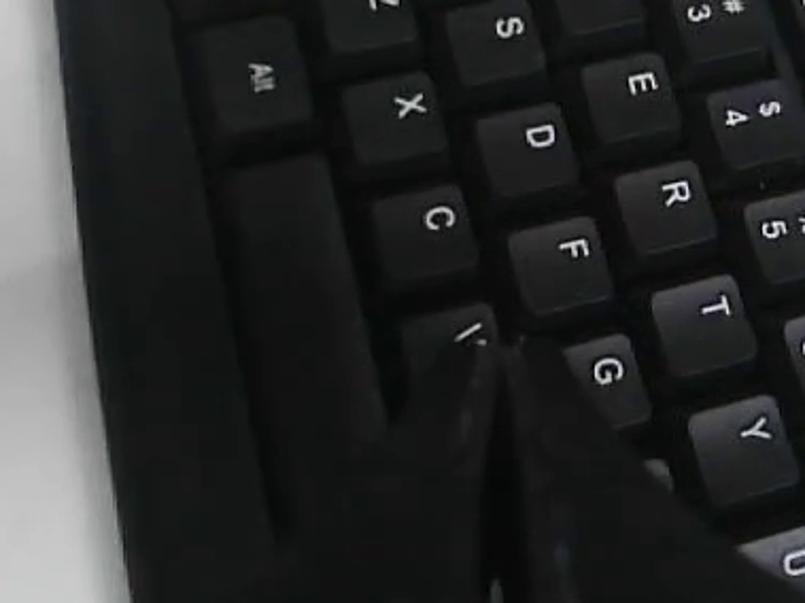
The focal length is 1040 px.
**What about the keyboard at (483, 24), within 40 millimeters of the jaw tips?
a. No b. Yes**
a

